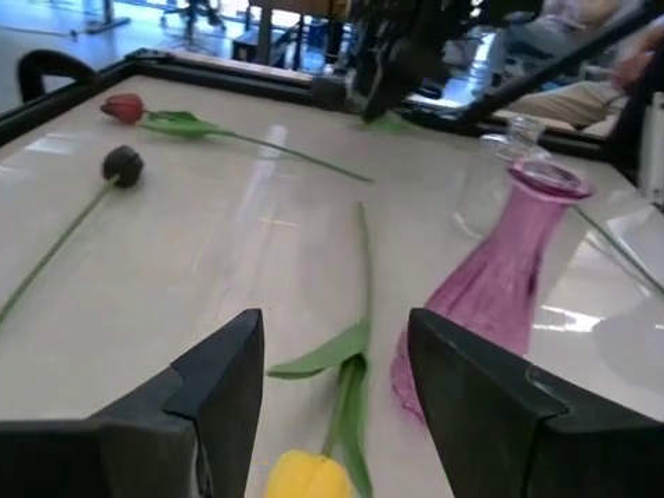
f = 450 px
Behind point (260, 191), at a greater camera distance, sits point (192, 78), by two hundred twenty-six millimetres.
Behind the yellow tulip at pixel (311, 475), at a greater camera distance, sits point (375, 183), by three hundred ten millimetres.
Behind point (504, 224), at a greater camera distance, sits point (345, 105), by four hundred forty-nine millimetres.
